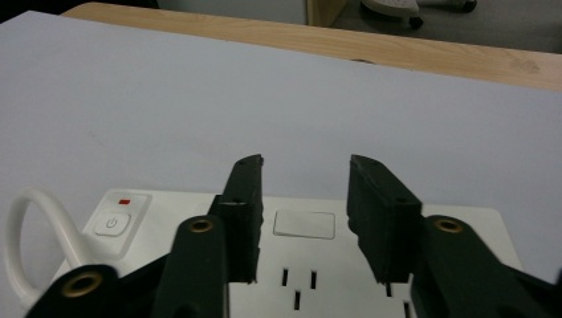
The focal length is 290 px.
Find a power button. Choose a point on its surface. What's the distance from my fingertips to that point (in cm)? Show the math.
Where the fingertips would meet: at (303, 175), depth: about 11.2 cm
Power button: at (112, 223), depth: about 15.3 cm
Ahead = object depth - fingertip depth = 15.3 - 11.2 = 4.1 cm
Right of the fingertips: about -9.9 cm
Down from the fingertips: about 2.8 cm
Total distance = sqrt(ahead^2 + right^2 + down^2) = sqrt(4.1^2 + (-9.9)^2 + 2.8^2) = 11.1 cm
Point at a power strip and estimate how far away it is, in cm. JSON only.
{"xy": [317, 282], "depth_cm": 12.4}
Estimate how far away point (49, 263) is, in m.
0.171
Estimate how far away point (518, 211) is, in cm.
16.0
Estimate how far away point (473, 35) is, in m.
1.389
